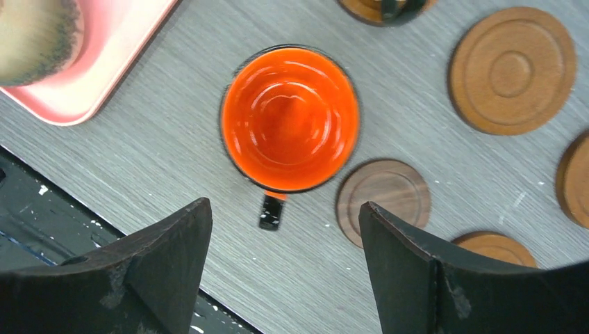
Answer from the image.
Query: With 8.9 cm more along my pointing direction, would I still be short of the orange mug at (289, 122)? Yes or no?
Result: Yes
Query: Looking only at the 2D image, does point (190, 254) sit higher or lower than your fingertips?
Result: Lower
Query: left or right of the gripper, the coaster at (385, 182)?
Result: Right
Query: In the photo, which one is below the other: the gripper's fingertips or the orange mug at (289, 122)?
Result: The gripper's fingertips
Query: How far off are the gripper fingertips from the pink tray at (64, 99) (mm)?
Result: 242 mm
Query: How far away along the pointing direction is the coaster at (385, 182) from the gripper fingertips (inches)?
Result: 3.5 in
